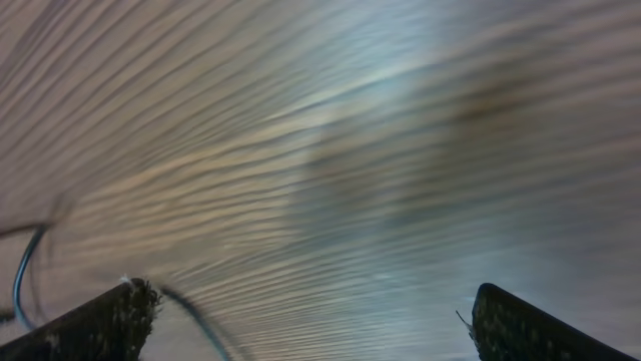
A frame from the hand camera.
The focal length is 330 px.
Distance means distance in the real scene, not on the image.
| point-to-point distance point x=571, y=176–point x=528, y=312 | 0.09 m |
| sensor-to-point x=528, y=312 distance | 0.07 m |
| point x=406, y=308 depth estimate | 0.18 m |
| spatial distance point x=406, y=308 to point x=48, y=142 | 0.27 m |
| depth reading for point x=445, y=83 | 0.14 m |
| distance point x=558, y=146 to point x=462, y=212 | 0.05 m |
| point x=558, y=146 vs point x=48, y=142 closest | Point x=558, y=146 |
